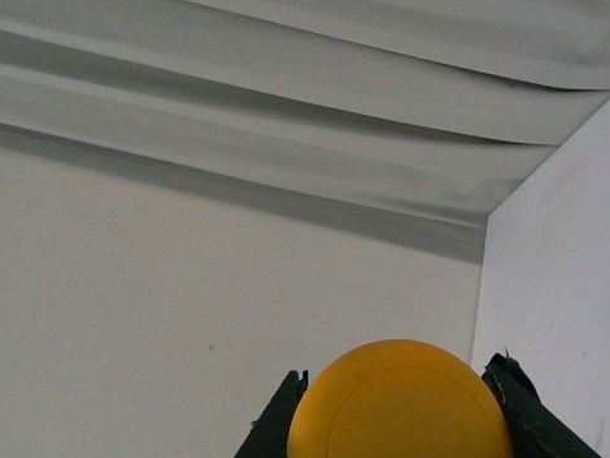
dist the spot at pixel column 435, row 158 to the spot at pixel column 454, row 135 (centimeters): 6
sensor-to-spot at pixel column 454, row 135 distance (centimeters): 66
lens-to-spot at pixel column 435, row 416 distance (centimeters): 7
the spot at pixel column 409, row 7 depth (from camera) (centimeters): 48
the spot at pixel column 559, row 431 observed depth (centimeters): 8
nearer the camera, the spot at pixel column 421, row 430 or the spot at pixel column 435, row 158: spot at pixel column 421, row 430
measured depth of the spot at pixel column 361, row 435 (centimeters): 7
